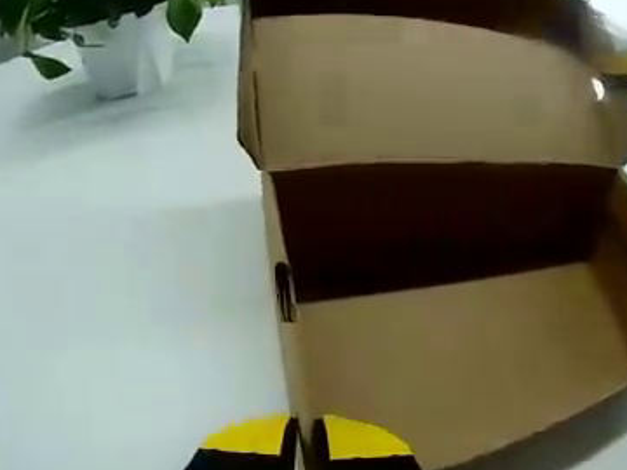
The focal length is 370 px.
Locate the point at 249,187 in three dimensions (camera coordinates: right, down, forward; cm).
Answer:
(-5.7, -4.3, 32.5)

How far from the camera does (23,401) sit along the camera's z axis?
17.5 cm

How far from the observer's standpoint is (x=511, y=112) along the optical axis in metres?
0.222

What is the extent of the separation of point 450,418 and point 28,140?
0.582 metres

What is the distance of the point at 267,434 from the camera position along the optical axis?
0.294 feet

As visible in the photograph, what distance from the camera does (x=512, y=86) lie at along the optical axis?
227mm

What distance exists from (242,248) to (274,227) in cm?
12.1

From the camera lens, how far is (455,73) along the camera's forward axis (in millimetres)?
223

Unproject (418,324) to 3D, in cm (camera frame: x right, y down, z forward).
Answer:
(6.8, 5.7, 22.4)

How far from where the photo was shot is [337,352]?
21.0cm

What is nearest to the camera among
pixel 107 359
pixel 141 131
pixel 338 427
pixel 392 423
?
pixel 338 427

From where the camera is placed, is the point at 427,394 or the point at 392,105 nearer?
the point at 427,394

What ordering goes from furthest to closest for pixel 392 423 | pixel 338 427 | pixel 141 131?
pixel 141 131
pixel 392 423
pixel 338 427

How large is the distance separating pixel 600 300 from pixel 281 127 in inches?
11.23

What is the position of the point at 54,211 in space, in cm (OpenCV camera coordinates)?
(-25.5, -2.5, 29.7)

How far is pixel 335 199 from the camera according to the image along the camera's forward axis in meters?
0.205

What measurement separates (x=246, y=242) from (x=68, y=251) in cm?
15.9

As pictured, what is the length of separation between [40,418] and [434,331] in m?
0.269

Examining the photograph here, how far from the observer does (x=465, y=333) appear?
0.220 m

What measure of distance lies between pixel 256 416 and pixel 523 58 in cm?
32.0

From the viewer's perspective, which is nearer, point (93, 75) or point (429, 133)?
point (429, 133)

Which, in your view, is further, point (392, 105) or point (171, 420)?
point (392, 105)

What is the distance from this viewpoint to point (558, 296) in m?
0.238
